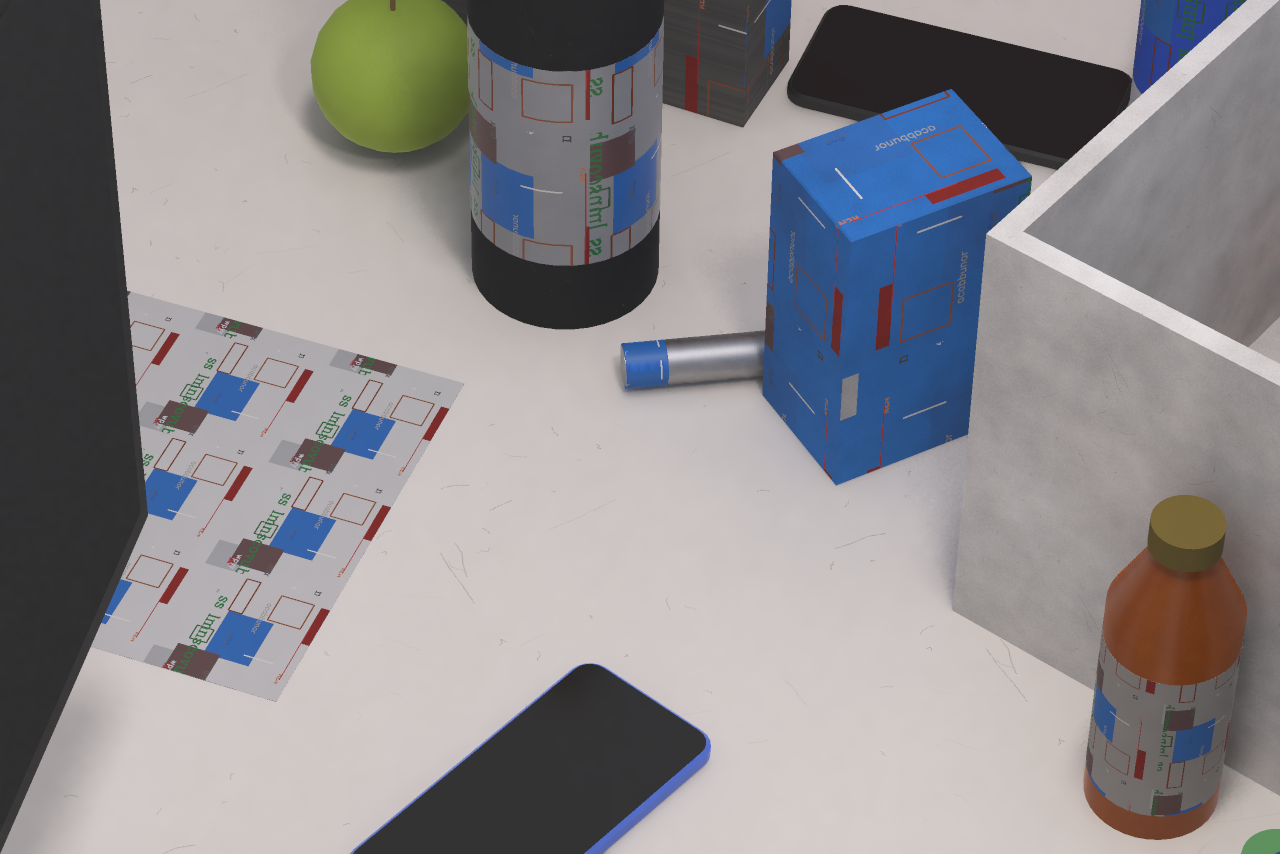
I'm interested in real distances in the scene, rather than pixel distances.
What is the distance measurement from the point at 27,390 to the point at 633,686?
1.259ft

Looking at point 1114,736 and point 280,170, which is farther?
point 280,170

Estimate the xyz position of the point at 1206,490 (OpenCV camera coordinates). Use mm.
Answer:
(227, 25, 1772)

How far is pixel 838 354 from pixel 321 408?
24.7 centimetres

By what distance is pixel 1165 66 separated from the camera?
6.851 ft

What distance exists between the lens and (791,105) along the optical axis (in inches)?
85.27

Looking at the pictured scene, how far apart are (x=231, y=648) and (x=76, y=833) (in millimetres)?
119

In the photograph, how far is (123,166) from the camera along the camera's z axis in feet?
6.980

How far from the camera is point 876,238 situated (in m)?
1.882

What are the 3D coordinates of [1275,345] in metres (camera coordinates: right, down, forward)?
(0.293, -0.038, 2.043)

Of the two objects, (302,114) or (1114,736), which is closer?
(1114,736)

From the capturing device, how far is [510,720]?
1.866 meters

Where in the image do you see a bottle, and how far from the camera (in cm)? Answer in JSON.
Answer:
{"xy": [1166, 677], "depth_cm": 176.4}

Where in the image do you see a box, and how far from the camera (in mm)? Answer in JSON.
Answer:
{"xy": [882, 280], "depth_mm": 1902}

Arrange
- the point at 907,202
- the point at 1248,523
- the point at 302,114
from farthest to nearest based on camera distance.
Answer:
the point at 302,114
the point at 907,202
the point at 1248,523

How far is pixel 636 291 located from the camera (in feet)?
6.737

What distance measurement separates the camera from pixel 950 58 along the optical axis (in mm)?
2180

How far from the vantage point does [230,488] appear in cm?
197.2
